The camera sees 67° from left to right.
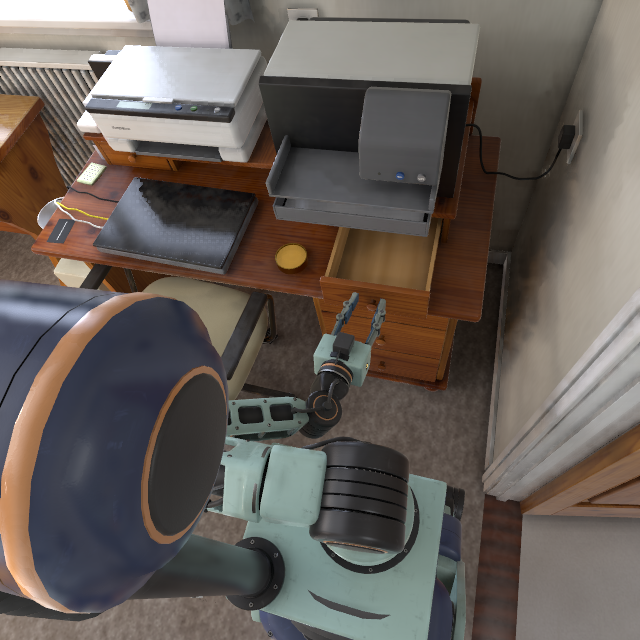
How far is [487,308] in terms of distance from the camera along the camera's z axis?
6.051 ft

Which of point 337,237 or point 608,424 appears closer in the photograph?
point 608,424

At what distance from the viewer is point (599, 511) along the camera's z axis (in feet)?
4.466

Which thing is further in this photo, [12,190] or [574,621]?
[12,190]

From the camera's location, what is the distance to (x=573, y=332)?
0.880 meters

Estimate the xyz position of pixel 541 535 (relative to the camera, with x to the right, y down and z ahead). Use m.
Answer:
(0.672, 0.654, 1.448)

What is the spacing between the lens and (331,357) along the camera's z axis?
867 mm

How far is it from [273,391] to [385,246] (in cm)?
73.7

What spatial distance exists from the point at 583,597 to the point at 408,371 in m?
0.802

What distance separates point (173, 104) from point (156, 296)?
1.112 meters

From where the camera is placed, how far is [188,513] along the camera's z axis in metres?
0.180

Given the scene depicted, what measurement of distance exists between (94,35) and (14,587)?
1747mm

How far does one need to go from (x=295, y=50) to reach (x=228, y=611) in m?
1.532

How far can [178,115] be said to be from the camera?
3.662ft

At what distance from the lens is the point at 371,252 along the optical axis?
116.6cm

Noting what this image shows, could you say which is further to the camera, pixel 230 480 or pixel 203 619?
pixel 203 619

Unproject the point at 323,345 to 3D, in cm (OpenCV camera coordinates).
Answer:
(0.7, 4.7, 88.8)

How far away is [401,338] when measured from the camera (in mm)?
1397

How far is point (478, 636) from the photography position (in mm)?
1345

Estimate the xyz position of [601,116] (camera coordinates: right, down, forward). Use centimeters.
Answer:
(54.9, -39.7, 93.1)

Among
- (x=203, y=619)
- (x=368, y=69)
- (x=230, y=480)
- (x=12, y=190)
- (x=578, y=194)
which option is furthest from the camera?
(x=12, y=190)

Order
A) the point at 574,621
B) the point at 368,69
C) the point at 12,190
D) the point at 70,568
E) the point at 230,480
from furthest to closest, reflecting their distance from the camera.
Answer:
the point at 12,190
the point at 574,621
the point at 368,69
the point at 230,480
the point at 70,568

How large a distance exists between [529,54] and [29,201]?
164.0 cm
